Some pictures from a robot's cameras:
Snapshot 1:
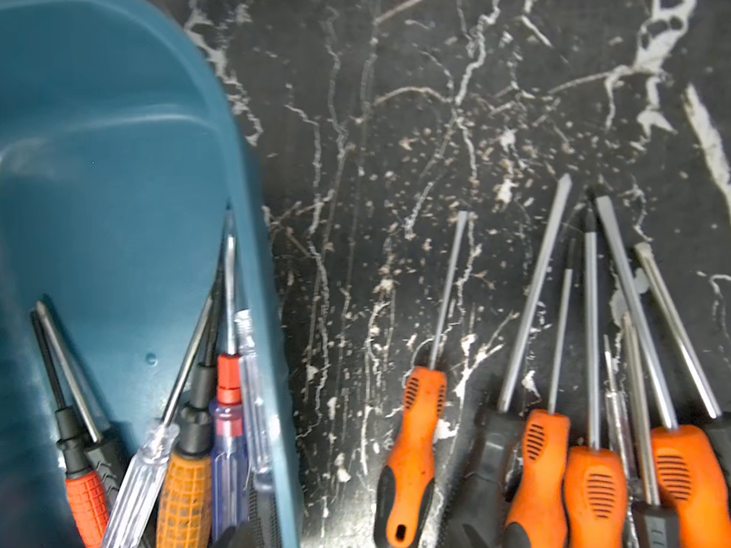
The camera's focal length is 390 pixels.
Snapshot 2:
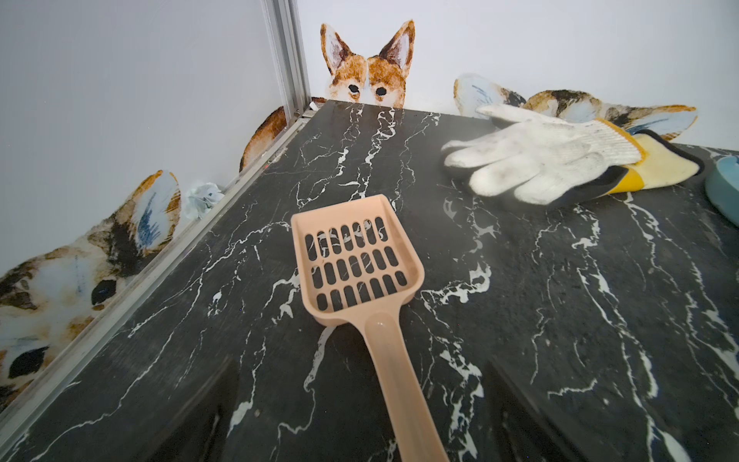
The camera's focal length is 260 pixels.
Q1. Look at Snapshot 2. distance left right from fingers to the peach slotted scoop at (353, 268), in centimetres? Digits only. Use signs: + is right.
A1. -1.0

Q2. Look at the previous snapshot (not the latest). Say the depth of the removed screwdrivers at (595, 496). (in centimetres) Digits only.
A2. 15.5

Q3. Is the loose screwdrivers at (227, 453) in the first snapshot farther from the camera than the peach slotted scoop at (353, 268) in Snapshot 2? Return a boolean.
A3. False

